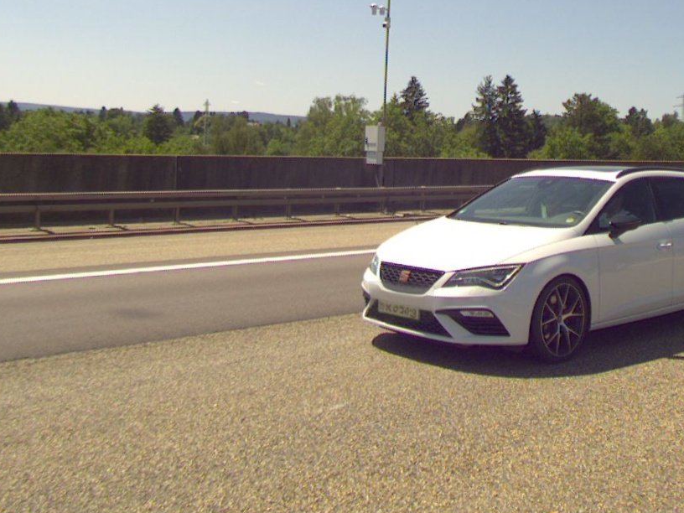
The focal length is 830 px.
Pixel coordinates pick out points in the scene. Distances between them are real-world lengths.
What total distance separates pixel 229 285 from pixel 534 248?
14.7 feet

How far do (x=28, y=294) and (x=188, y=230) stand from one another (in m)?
7.01

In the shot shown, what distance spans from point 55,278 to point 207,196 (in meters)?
6.81

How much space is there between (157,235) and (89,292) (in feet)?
20.9

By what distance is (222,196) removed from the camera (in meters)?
17.0

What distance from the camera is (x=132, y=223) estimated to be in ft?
53.7

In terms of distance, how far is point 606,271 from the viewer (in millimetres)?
6450

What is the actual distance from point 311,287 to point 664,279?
13.2 ft

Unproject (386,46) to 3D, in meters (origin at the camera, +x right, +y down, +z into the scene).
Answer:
(1.09, -4.96, 20.08)

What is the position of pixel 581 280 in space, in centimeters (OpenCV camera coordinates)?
(180, 17, 623)

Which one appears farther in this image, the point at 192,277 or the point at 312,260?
the point at 312,260

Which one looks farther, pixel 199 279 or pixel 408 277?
pixel 199 279

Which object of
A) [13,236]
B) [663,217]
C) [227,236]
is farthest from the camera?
[227,236]

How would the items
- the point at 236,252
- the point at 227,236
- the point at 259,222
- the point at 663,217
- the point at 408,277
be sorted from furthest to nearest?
the point at 259,222 > the point at 227,236 > the point at 236,252 > the point at 663,217 > the point at 408,277

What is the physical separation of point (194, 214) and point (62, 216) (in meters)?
2.75

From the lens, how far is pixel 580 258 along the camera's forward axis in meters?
6.23

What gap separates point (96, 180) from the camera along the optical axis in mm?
16620

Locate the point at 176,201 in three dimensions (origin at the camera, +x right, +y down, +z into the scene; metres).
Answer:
(-3.20, -1.04, 16.36)

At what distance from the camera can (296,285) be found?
9.67 meters

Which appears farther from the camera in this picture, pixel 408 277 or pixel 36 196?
pixel 36 196

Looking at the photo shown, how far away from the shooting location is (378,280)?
6.65m

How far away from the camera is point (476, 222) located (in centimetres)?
682

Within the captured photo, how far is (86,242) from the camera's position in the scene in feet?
47.1
